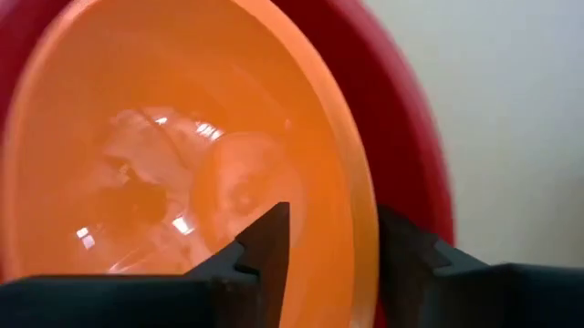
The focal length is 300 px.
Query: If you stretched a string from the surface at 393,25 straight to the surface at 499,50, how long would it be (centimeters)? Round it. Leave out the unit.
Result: 7
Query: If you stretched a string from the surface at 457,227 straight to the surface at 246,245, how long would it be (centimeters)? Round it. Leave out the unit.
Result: 18
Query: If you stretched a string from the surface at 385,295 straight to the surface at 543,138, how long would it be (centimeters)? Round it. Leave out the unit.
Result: 18
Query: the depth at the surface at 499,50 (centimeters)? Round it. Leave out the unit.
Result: 20
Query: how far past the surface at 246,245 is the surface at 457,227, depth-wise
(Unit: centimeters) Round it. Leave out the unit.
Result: 13
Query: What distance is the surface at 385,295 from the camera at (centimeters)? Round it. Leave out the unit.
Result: 9
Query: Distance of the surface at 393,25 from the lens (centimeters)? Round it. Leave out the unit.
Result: 22
